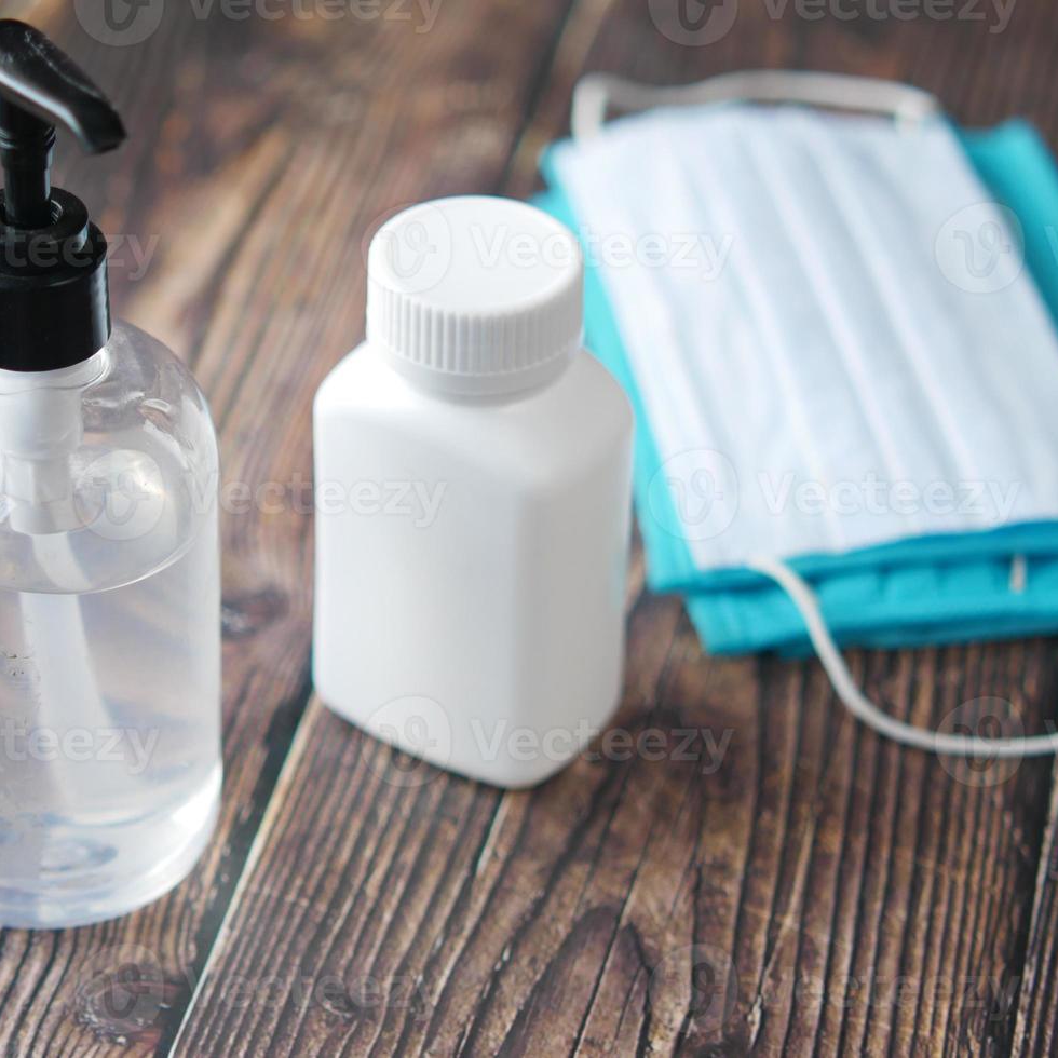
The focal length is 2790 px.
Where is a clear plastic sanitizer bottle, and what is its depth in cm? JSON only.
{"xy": [36, 560], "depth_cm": 48.9}
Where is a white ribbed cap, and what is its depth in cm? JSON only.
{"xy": [475, 294], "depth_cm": 49.3}
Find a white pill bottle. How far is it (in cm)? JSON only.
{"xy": [472, 502], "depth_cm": 50.8}
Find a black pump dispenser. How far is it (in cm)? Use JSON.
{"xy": [32, 216], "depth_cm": 44.9}
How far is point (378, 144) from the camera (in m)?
0.699
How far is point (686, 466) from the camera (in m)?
0.604
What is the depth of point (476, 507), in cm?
50.8
